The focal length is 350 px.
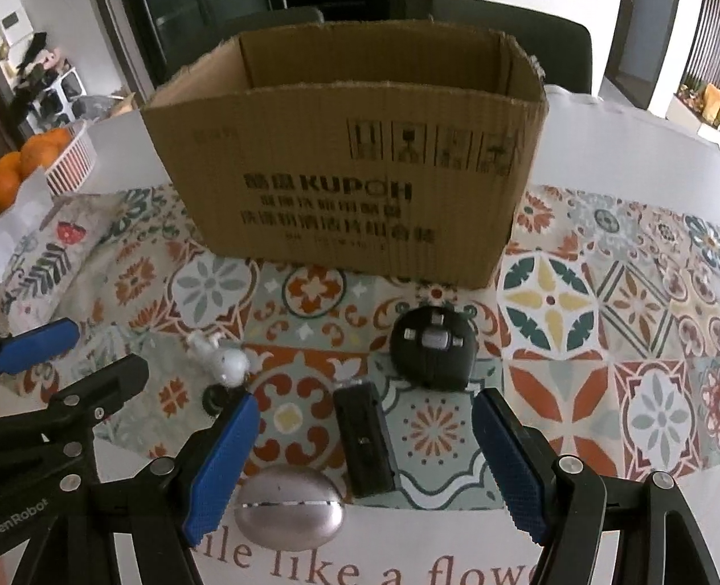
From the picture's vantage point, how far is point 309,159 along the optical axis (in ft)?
0.589

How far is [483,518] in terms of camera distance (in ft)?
0.545

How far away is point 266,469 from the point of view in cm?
17.4

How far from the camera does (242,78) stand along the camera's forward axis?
26.7 cm

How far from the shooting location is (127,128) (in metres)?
0.509

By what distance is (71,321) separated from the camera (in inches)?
5.89

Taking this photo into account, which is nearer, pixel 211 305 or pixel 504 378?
pixel 504 378

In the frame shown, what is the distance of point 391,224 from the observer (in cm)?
21.0

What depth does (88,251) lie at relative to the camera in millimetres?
308

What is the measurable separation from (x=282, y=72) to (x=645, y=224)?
0.396 metres

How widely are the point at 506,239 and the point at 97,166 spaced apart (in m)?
0.616

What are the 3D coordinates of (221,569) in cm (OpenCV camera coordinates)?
(-8.7, 17.2, 15.6)

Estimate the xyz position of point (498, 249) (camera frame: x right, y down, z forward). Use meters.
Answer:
(0.086, -0.027, 0.207)

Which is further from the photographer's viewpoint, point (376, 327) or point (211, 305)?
point (211, 305)

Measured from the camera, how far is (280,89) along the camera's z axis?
5.70 inches

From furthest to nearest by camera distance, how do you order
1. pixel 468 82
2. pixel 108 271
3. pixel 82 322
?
pixel 108 271 → pixel 82 322 → pixel 468 82

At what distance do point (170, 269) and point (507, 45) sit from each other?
338 millimetres

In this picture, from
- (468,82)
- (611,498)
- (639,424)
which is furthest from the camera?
(468,82)

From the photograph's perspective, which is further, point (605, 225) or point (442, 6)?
point (442, 6)

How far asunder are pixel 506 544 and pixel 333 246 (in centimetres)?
22.6

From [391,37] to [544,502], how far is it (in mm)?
300

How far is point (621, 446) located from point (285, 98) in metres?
0.294

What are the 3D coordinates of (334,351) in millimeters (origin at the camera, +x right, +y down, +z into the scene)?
(-18, 40, 235)
